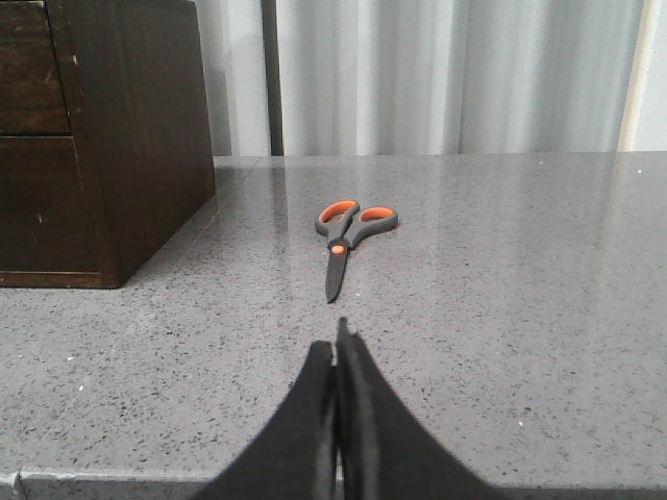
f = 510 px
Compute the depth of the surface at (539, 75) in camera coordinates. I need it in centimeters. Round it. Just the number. 74
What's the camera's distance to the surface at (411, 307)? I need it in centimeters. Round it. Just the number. 35
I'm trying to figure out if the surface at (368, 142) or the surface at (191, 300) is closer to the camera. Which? surface at (191, 300)
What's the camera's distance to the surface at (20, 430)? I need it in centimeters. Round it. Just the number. 25
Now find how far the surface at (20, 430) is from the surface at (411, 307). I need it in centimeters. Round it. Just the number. 23
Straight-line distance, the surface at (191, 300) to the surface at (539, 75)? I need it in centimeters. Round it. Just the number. 62
